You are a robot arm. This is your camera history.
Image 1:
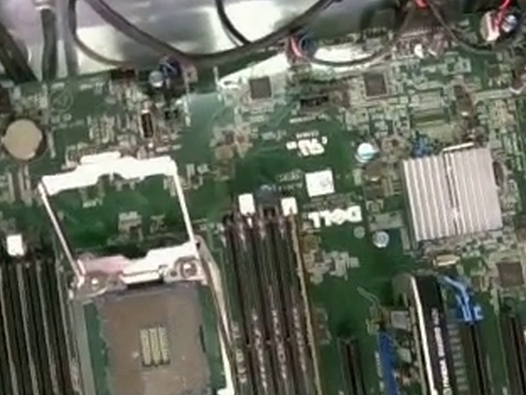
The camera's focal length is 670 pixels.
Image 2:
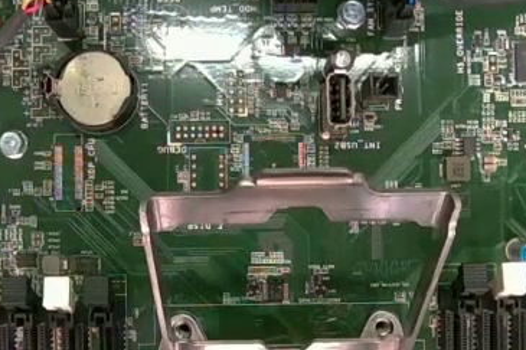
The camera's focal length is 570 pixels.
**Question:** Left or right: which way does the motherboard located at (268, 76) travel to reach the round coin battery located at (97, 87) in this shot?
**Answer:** left

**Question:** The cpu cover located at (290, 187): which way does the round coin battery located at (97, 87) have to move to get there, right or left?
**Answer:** right

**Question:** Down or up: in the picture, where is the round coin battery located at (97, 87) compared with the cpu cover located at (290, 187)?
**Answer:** up

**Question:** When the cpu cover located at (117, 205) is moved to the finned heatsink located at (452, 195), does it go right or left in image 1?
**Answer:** right

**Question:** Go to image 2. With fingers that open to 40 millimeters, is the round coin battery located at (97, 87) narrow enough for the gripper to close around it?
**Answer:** Yep

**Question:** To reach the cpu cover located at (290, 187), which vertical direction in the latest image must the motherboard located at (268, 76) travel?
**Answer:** down

